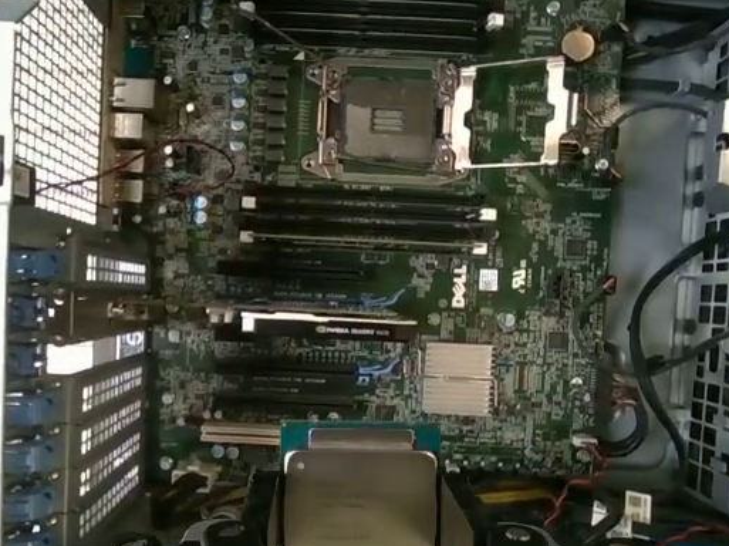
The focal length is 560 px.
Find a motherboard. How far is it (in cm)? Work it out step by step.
Position in the image: (382, 178)
Opposite edges: (148, 225), (610, 225)
Size in pixels = 610 − 148 = 462 px
Real size ≈ 29.1 cm
Depth = focal length × real size ÷ size in pixels = 560 × 29.1 ÷ 462 = 35.3 cm
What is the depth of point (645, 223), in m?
0.367
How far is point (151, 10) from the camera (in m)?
0.345
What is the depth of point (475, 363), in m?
0.349
